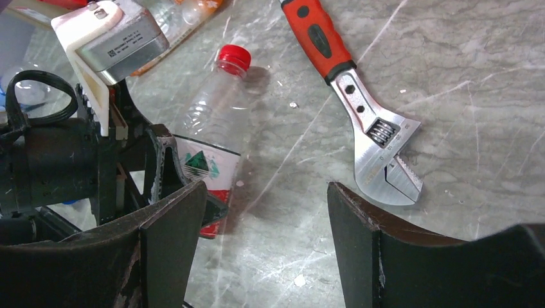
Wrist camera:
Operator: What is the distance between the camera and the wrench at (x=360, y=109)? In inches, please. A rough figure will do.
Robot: 9
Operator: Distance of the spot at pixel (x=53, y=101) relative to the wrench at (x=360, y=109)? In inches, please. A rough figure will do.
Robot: 21
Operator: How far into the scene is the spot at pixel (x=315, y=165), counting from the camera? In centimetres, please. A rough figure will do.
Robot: 25
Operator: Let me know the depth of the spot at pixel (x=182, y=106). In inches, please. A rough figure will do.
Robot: 13
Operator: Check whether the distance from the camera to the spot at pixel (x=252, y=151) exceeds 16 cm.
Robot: Yes
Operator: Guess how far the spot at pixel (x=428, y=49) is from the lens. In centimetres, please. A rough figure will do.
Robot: 23
